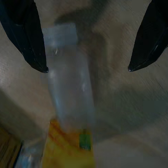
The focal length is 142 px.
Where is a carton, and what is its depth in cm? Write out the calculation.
Pixel: (67, 148)
Edge pixels: (45, 143), (92, 143)
Size in pixels = 92 - 45 = 47 px
Actual size: about 6.4 cm
Distance = focal length * actual size / size in pixels = 142 * 6.4 / 47 = 19.3 cm
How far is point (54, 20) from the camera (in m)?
0.157
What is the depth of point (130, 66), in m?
0.107
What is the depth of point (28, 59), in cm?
8.7
